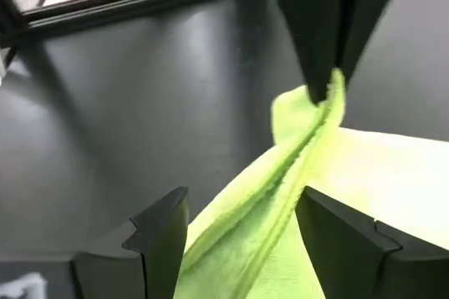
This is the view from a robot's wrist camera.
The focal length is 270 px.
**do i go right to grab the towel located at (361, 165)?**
yes

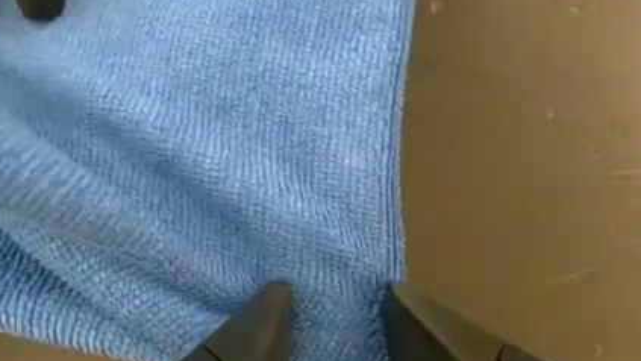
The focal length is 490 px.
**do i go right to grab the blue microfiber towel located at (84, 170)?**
no

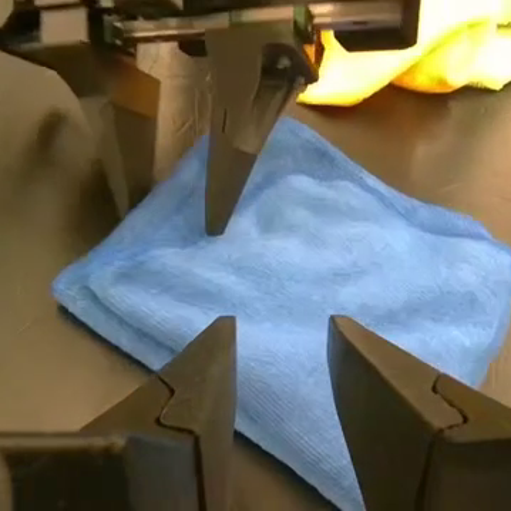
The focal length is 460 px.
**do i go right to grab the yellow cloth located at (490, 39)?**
yes

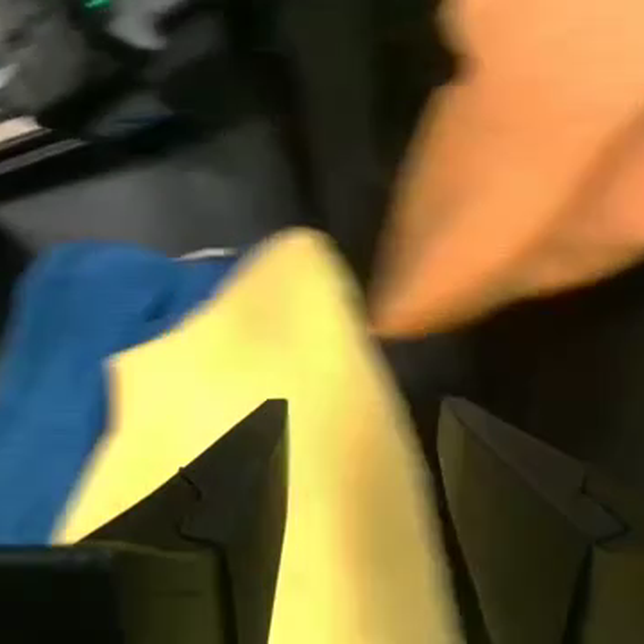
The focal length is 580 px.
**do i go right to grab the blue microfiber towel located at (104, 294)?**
no

